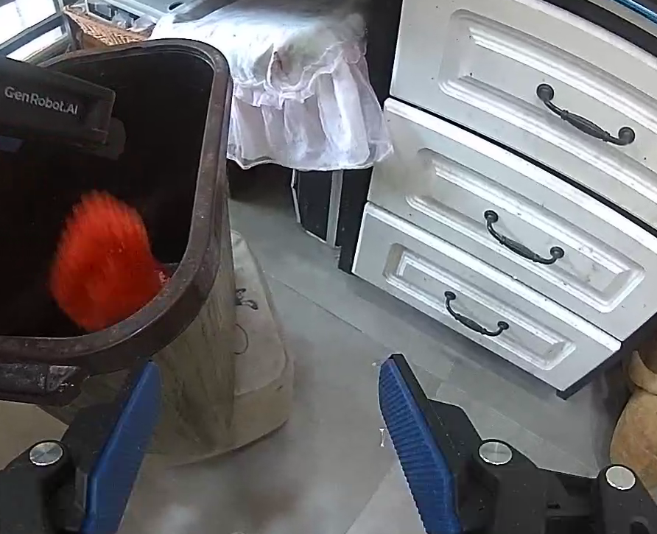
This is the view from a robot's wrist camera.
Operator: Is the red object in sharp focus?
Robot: No, it looks blurry
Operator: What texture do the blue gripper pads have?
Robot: Fine raised ridges
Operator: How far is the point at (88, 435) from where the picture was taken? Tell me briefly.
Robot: Close to 7.9 centimetres.
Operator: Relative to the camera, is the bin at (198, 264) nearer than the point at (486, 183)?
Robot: yes
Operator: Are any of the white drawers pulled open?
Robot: No, the white drawers are all closed.
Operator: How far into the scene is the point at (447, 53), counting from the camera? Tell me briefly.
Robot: Close to 42.6 centimetres.
